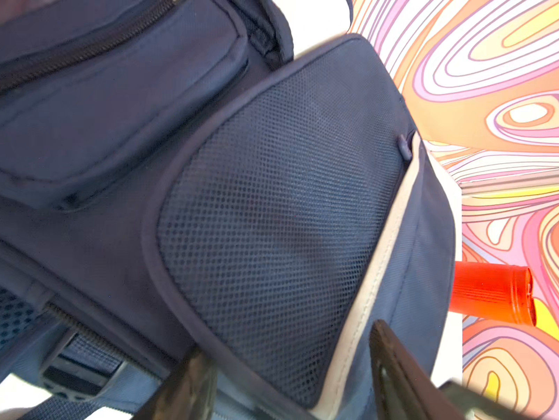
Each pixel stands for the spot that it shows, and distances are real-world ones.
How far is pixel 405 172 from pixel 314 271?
0.13 metres

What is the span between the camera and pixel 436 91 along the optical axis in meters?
0.46

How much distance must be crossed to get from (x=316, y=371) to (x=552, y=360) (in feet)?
2.57

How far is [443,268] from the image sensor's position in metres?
0.18

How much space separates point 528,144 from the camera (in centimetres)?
53.5

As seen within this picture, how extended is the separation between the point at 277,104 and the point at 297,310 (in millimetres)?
88

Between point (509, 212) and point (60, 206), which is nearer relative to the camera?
point (60, 206)

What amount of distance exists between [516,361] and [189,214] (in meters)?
0.85

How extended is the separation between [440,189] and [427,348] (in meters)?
0.14

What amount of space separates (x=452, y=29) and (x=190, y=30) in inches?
17.39

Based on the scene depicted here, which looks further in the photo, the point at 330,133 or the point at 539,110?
the point at 539,110

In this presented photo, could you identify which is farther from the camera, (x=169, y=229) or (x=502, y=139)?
(x=502, y=139)

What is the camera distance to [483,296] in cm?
43.8

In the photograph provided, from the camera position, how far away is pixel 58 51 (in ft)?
0.29

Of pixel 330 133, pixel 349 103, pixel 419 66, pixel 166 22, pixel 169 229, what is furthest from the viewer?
pixel 419 66

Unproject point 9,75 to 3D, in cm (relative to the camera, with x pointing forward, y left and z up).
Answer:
(8.1, 9.0, 4.2)

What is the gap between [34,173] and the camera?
7.8 centimetres

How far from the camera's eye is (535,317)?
0.43m

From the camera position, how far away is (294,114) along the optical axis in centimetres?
11.8

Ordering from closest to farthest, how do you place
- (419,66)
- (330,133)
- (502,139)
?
(330,133)
(419,66)
(502,139)

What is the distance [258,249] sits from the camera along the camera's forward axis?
0.10 metres

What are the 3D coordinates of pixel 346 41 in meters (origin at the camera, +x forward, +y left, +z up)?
(0.172, -0.050, 0.117)

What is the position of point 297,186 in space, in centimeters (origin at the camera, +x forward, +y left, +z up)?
(11.2, -0.9, 1.1)
